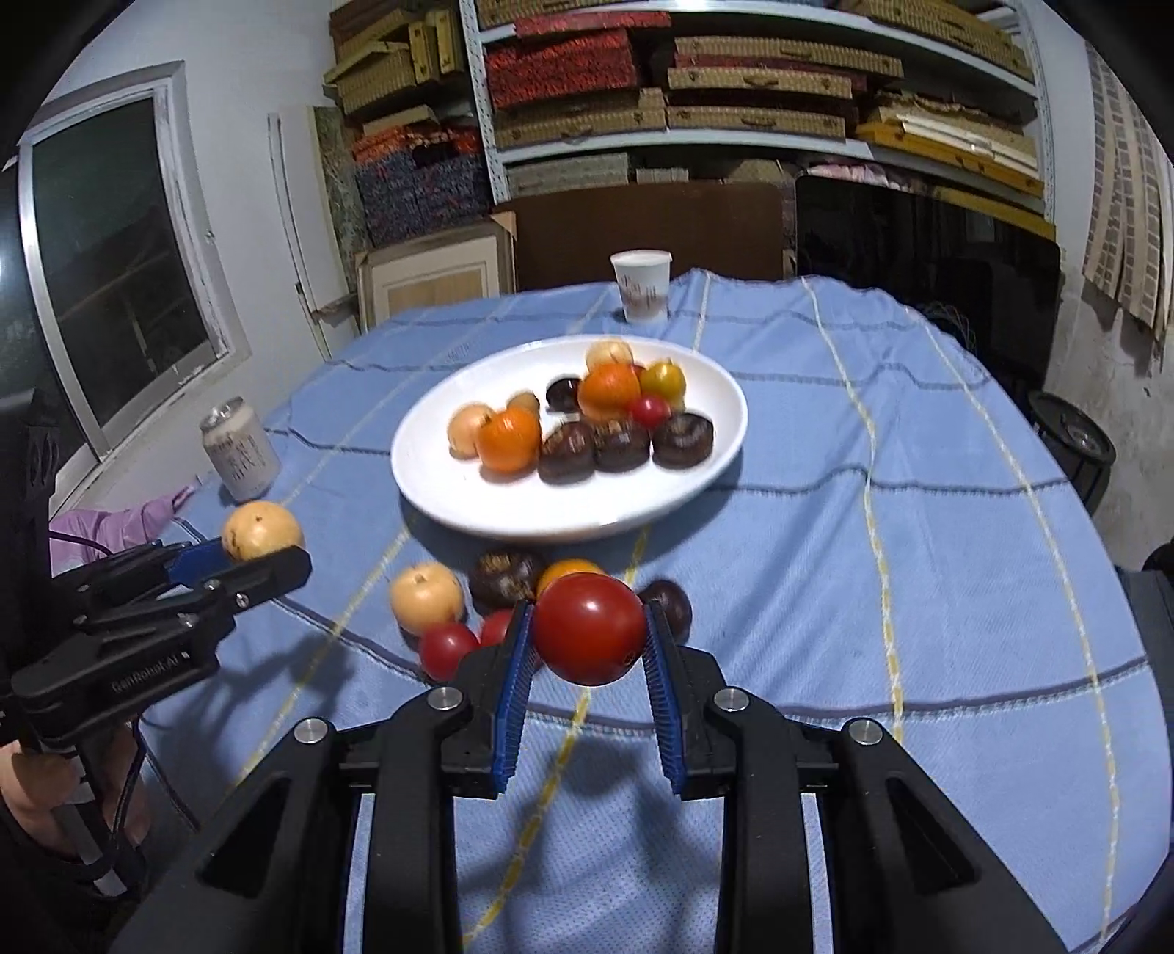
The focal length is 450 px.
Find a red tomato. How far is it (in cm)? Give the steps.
Location: (588, 621)
Edge pixels: (533, 630), (645, 630)
Size in pixels = 645 - 533 = 112 px
Real size: about 2.8 cm
Distance = focal length * real size / size in pixels = 450 * 2.8 / 112 = 11.2 cm
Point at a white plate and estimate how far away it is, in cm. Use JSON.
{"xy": [523, 508], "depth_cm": 28.2}
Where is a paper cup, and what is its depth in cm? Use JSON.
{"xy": [642, 273], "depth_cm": 47.3}
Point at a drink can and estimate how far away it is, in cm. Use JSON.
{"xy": [242, 455], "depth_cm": 32.6}
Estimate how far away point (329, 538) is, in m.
0.297
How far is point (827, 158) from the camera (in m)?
0.924
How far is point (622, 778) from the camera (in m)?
0.159
